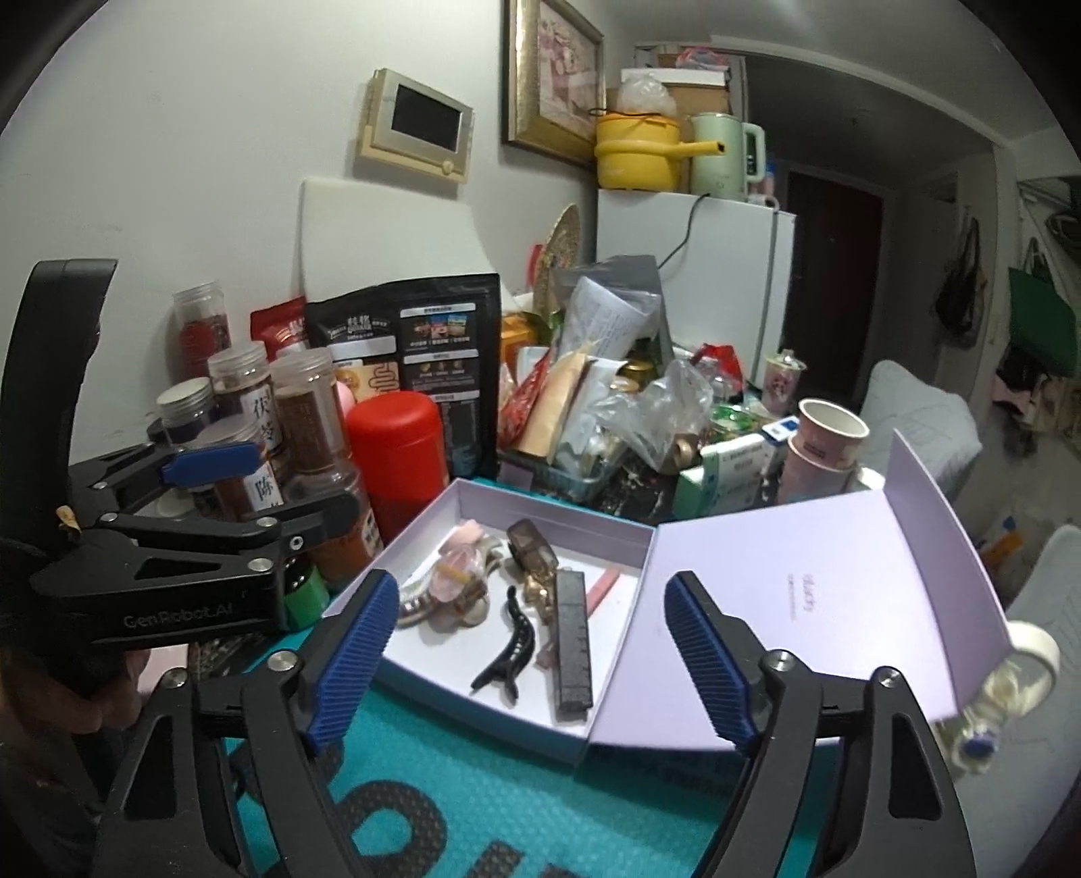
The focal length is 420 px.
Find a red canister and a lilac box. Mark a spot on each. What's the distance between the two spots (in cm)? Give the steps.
Red canister: pixel (396, 431), depth ≈ 37.4 cm
Lilac box: pixel (865, 580), depth ≈ 20.7 cm
Offset in the image plane ≈ 36.9 cm
Depth offset = 37.4 - 20.7 = 16.7 cm
Total distance = √(offset in the image plane² + depth offset²) = √(36.9² + 16.7²) = 40.5 cm
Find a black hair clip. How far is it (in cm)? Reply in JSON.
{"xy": [515, 654], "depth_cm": 31.3}
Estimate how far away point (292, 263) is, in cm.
40.7
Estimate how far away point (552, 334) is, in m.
0.70
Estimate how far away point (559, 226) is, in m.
0.61
